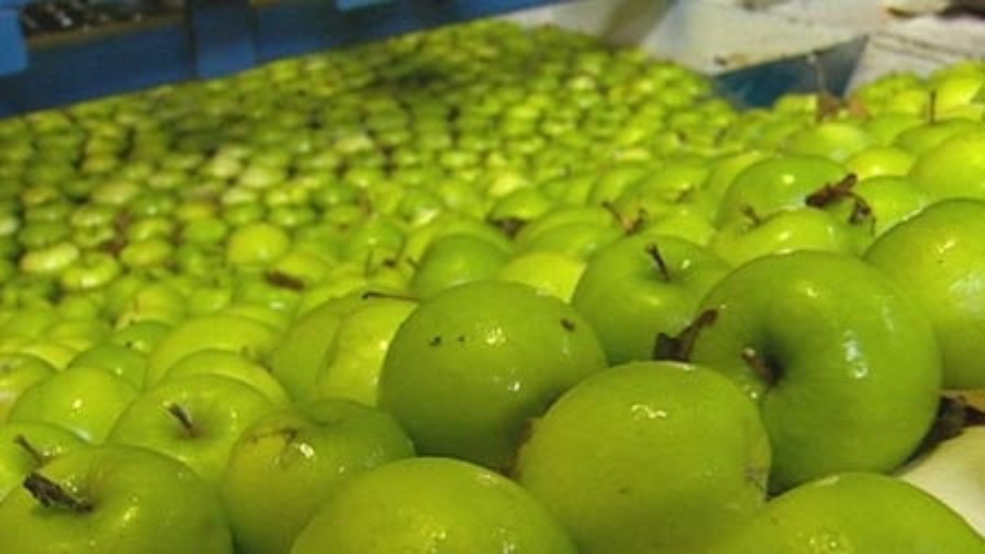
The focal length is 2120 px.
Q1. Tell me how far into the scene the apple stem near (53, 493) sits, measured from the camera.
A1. about 60.2 cm

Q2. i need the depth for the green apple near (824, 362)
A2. about 64.8 cm

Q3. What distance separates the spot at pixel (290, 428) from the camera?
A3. about 64.3 cm

